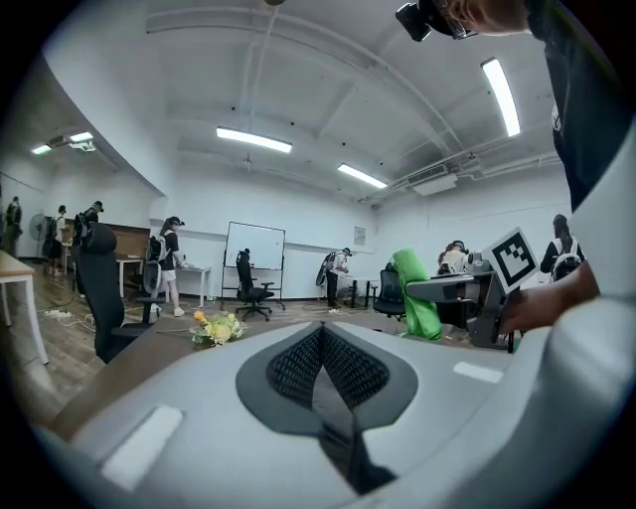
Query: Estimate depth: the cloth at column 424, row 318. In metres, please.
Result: roughly 0.19 m
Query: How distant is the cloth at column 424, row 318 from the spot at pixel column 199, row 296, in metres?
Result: roughly 3.74 m
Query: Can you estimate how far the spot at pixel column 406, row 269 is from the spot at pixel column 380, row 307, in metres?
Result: roughly 2.18 m
